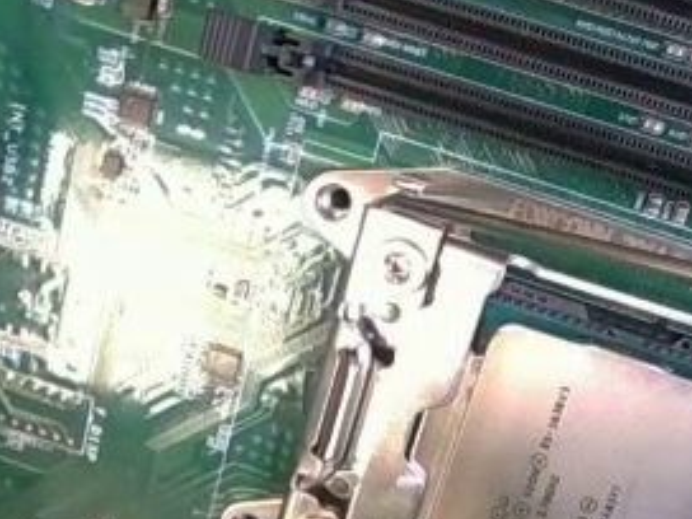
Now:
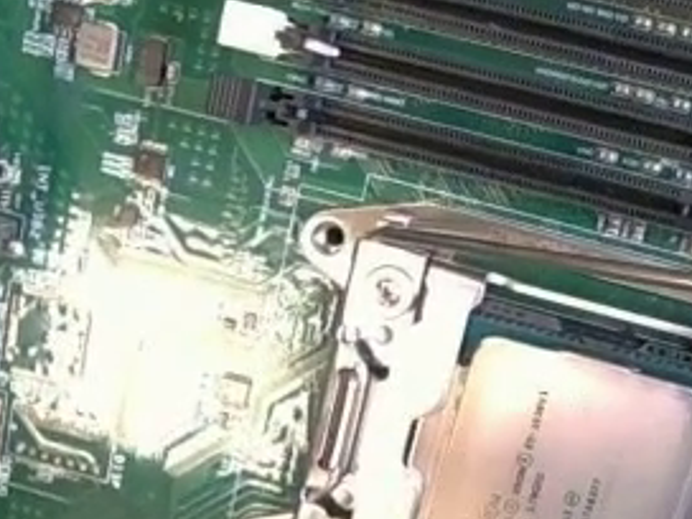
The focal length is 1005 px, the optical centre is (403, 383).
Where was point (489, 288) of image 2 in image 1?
[510, 270]
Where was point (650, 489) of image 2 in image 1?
[674, 499]
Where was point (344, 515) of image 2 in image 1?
[338, 506]
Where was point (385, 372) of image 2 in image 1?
[390, 355]
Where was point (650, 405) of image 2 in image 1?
[681, 409]
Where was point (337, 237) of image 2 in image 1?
[342, 202]
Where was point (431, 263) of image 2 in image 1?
[446, 239]
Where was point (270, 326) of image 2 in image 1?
[265, 296]
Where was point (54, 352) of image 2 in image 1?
[27, 310]
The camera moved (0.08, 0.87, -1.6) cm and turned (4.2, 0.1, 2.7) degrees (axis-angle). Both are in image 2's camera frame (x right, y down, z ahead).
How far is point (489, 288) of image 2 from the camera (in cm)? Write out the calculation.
Match in image 1: (510, 270)
Lens distortion: small
Without the rotation = (510, 270) rotated by (-4.2, -0.1, -2.7) degrees = (504, 339)
Parallax in y = 339 − 288 = 51 px
Pixels from centre = 339 − 383 = -44 px
Depth = (focal length × move down − pixels from centre × move ahead) / parallax = (1005 × 0.87 − (-44) × (-1.6)) / 51 = (874.35 − 70.4) / 51 = 803.95 / 51 = 15.8 cm
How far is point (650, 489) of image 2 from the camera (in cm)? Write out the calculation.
Match in image 1: (674, 499)
Lens distortion: small
Without the rotation = (674, 499) rotated by (-4.2, -0.1, -2.7) degrees = (682, 561)
Parallax in y = 561 − 489 = 72 px
Pixels from centre = 561 − 383 = 178 px
Depth = (focal length × move down − pixels from centre × move ahead) / parallax = (1005 × 0.87 − 178 × (-1.6)) / 72 = (874.35 − (-284.8)) / 72 = 1159.15 / 72 = 16.1 cm
